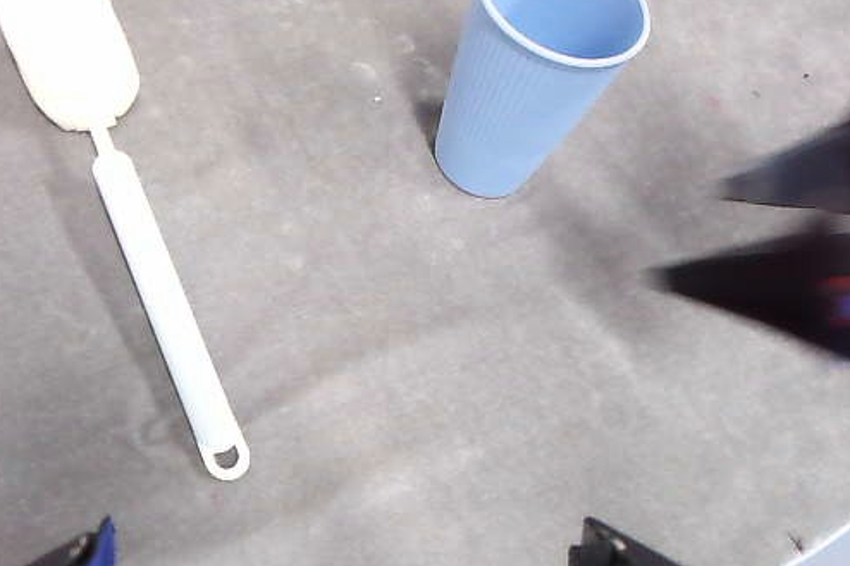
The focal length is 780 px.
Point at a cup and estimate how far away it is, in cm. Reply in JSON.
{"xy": [541, 83], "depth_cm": 34.2}
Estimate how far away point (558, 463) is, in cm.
37.0
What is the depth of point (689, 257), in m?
0.444
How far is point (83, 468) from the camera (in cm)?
32.6
